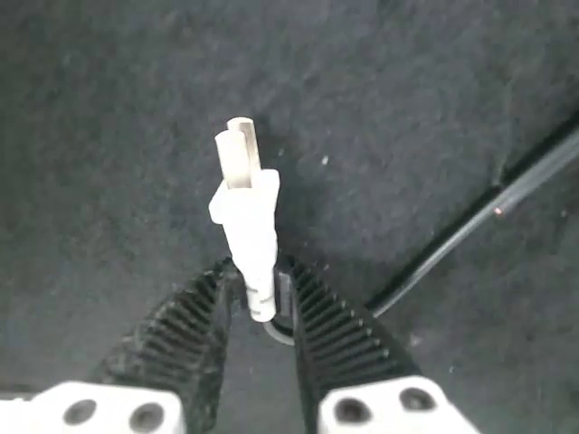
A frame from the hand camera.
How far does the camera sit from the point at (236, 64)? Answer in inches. 3.8 in.
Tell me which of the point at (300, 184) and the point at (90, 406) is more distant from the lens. The point at (300, 184).
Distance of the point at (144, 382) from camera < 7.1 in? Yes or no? Yes.
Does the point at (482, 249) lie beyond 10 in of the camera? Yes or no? No.
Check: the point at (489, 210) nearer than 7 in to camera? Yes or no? Yes.
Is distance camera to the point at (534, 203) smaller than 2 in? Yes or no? No.
